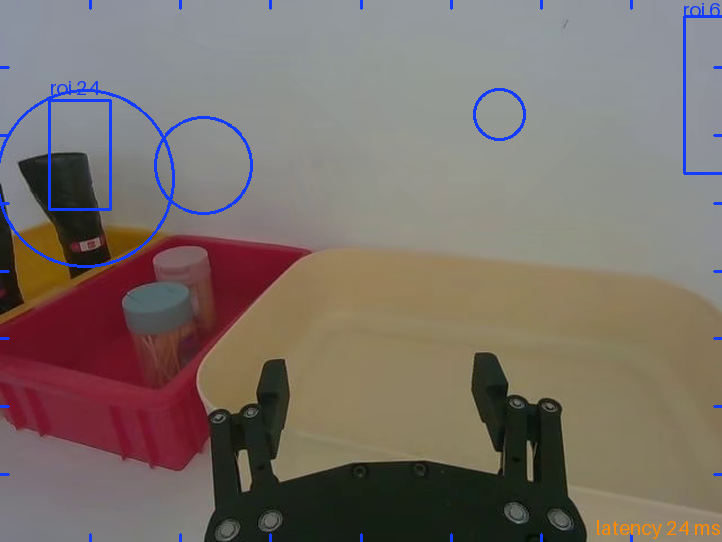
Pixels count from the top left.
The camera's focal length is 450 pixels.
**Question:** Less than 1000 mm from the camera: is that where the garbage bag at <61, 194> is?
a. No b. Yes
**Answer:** b

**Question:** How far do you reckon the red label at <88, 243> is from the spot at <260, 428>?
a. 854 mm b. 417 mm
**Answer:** b

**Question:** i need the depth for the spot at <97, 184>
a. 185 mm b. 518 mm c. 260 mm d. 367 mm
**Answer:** b

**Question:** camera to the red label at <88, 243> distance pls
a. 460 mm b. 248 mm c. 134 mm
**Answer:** a

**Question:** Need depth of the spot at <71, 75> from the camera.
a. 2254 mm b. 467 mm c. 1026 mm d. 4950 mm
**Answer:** b

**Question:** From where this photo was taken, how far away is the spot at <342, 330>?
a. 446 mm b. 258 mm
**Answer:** a

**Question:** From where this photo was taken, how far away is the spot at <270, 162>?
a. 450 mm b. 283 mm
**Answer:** a

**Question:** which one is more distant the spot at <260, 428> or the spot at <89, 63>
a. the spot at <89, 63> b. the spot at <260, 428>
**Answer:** a

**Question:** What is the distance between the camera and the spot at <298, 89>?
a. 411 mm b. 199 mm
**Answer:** a

